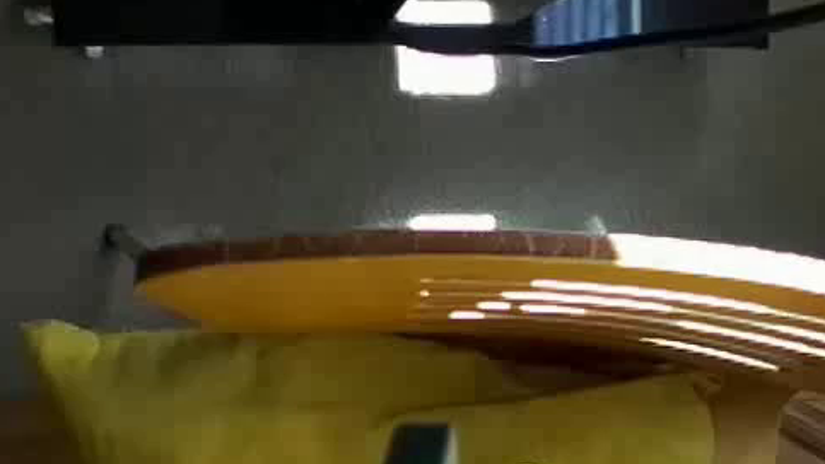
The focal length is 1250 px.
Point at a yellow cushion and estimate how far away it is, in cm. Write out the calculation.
Location: (226, 427)
Edges: (76, 456), (709, 417)
Size in pixels = sqrt((709 - 76)^2 + (456 - 417)^2) = 634 px
Real size: about 37.0 cm
Distance = focal length * real size / size in pixels = 1250 * 37.0 / 634 = 72.9 cm
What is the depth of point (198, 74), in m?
1.20
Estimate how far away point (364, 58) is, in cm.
123.8
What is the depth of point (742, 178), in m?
1.34
